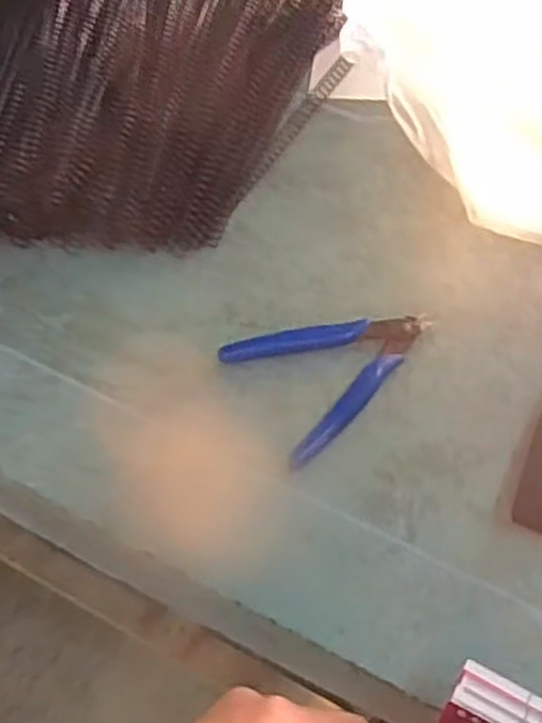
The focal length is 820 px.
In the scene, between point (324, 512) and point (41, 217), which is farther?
point (41, 217)

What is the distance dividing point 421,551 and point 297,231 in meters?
0.23

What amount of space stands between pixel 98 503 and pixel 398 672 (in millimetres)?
180

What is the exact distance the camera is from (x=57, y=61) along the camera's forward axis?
0.58 meters

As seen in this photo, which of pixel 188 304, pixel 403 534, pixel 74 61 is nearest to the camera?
pixel 403 534

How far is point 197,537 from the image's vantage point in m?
0.43

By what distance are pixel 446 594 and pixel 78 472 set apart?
0.690ft

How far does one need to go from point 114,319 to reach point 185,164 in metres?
0.11

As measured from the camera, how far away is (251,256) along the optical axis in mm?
530

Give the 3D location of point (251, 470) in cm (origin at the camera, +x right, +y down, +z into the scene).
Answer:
(-1.0, 5.9, 44.5)

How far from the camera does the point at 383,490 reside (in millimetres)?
431

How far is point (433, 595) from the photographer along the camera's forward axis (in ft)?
1.30

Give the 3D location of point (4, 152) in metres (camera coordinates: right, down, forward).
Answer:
(-0.163, -0.129, 0.517)

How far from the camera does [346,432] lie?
1.472 feet

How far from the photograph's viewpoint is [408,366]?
1.549ft

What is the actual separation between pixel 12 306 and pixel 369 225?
0.24 metres

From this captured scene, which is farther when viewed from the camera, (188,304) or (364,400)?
(188,304)

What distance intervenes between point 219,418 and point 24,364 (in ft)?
0.42

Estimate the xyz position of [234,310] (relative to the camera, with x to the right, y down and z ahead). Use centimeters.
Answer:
(-2.2, -3.1, 50.9)

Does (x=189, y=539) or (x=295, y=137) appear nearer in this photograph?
(x=189, y=539)

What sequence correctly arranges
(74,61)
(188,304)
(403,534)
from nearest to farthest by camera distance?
(403,534), (188,304), (74,61)

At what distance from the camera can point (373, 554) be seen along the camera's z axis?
41.4cm

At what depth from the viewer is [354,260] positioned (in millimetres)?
524
